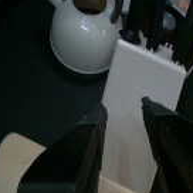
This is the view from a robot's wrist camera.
### From the white kettle at (81, 29), how far is the white knife block at (154, 71), in cm?
~15.7 centimetres

### Are the camera and the white knife block at (154, 71) separated by more than 13 centimetres? (yes/no)
Yes.

### How far off is the point at (145, 158) from whoever took this picture, in cm?
The point at (145, 158) sits about 23.2 centimetres away.

### If I'm looking through this camera, how far away is the white kettle at (81, 29), in cm?
Approximately 33.5 centimetres.

### Range to the point at (33, 50), in cm?
That's 39.4 centimetres.

